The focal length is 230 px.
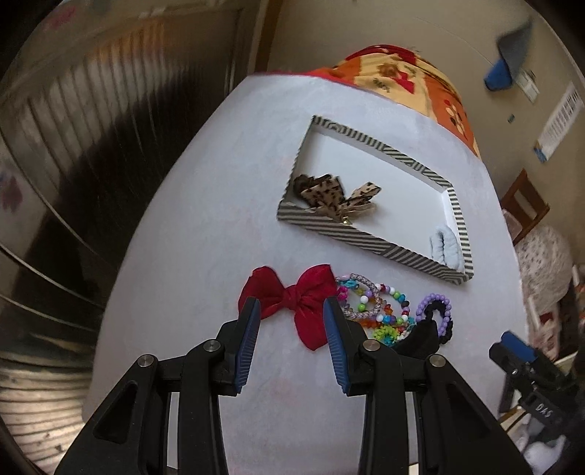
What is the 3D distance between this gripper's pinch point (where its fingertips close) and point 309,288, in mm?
96

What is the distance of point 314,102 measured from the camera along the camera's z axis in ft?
1.36

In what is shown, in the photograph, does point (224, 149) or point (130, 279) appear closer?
point (130, 279)

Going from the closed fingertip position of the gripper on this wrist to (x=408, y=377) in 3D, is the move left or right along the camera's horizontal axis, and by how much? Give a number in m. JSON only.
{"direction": "right", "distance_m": 0.041}

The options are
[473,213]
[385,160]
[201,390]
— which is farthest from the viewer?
[473,213]

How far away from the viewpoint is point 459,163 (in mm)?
467

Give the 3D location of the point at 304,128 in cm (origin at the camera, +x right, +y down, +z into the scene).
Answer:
(2.3, -22.1, 38.5)

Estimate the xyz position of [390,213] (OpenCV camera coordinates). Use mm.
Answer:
(158, -51, 335)

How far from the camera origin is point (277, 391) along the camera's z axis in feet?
0.62

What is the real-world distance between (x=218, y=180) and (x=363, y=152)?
27.6 centimetres

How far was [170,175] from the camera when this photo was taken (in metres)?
0.27

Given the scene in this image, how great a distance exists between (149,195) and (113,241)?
13.3cm

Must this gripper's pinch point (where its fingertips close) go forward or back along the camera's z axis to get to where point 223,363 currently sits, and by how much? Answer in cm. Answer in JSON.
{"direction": "back", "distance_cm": 6.1}

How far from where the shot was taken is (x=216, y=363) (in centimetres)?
7.0

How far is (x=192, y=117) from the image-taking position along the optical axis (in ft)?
1.47

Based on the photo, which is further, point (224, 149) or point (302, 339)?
point (224, 149)

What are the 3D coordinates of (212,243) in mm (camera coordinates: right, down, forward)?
(-90, -2, 242)

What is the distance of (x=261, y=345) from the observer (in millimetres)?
207

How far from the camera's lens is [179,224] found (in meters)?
0.24

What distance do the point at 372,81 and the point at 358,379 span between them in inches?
24.79

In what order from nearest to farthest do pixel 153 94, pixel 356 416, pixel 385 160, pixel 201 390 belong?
1. pixel 201 390
2. pixel 356 416
3. pixel 153 94
4. pixel 385 160

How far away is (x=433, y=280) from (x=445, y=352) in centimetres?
11.7

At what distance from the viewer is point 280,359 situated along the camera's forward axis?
0.673 feet

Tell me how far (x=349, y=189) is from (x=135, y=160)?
374mm

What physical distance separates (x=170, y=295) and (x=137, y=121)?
11.71 inches

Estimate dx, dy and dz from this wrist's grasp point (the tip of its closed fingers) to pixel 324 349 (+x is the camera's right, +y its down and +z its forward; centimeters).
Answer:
(3.4, 7.7, 8.9)
